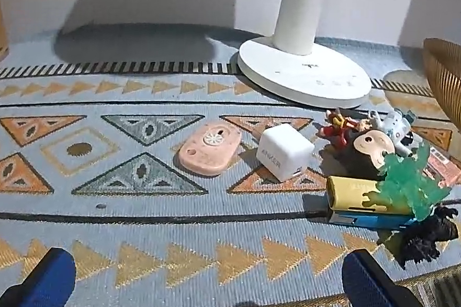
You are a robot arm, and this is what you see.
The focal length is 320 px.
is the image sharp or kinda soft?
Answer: A bit soft and low-res
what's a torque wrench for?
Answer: It tightens a bolt or nut to a set torque so it's neither too loose nor too tight.
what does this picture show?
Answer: A gripper's view of a patterned woven cloth with a few small objects in the middle, a cluttered pile on the right and a white stand behind.
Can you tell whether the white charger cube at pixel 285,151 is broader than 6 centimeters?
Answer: no
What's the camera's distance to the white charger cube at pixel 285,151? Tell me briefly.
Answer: Somewhere near 20.2 centimeters.
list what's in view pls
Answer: A pink rounded gadget, a white cube, a pile of small toys and colorful items, a white round stand base, part of a woven basket-like object, a patterned cloth and two dark gripper tips.
